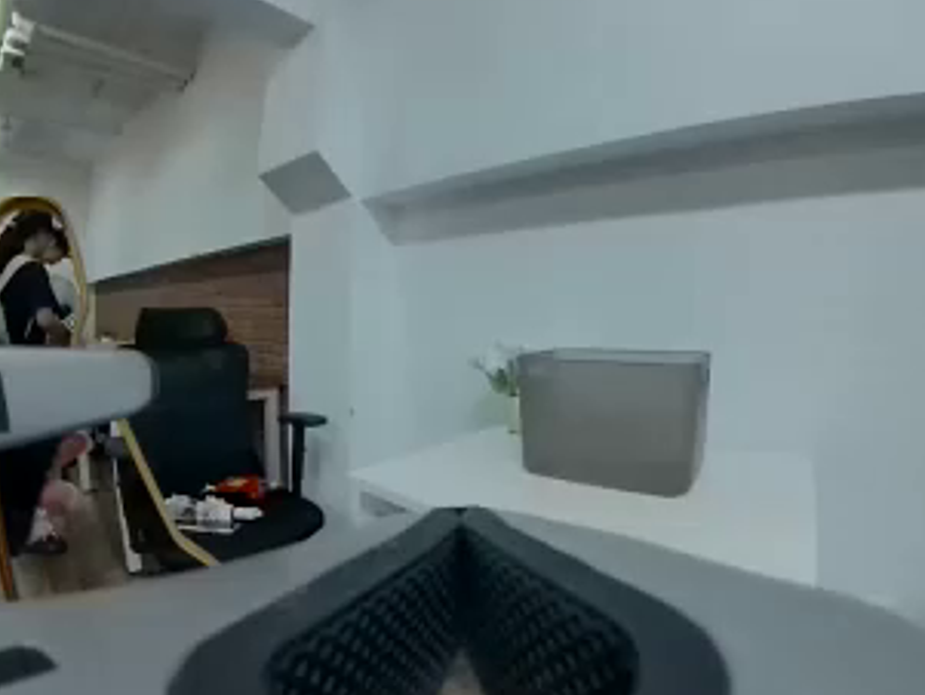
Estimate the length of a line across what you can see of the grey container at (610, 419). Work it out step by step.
True size ≈ 32.5 cm
Edge pixels: (523, 422), (702, 422)
Size in the image = 702 - 523 = 179 px
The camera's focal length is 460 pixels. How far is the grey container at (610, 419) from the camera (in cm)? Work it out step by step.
Depth = focal length × true size / size in the image = 460 × 32.5 / 179 = 83.5 cm
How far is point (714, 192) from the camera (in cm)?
102.1
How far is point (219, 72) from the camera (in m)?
2.609
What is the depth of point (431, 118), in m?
1.376
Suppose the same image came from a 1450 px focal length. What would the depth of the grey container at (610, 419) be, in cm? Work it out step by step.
Depth = focal length × true size / size in the image = 1450 × 32.5 / 179 = 263.3 cm
